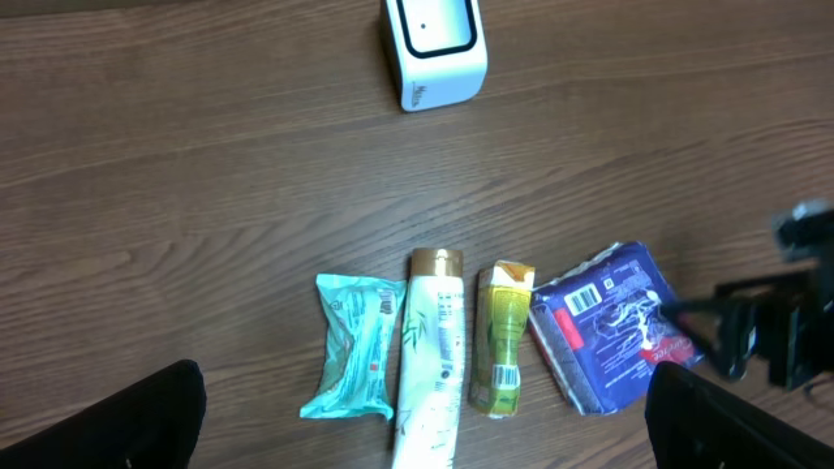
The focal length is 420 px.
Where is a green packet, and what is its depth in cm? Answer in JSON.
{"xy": [360, 298], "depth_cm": 38.4}
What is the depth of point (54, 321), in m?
0.37
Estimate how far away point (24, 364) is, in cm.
36.0
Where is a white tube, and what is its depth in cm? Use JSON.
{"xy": [435, 313], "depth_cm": 37.4}
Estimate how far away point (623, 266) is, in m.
0.40
